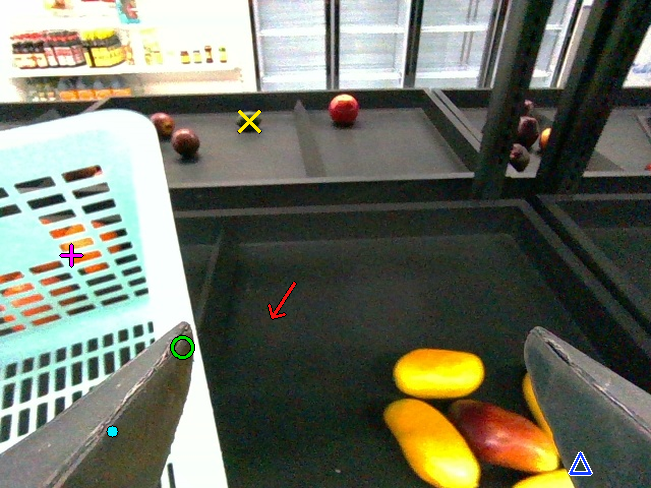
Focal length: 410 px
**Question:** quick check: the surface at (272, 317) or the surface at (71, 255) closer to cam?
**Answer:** the surface at (71, 255)

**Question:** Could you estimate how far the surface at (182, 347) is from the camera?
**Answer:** 3.6 inches

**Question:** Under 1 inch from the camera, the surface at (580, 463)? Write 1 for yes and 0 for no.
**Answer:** 0

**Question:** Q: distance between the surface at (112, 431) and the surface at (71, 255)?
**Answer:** 12.0 inches

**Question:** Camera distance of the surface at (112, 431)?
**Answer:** 2.7 inches

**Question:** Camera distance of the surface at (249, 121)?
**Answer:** 45.4 inches

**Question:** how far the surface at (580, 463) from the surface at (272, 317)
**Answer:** 23.9 inches

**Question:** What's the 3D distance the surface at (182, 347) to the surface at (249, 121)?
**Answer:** 45.0 inches

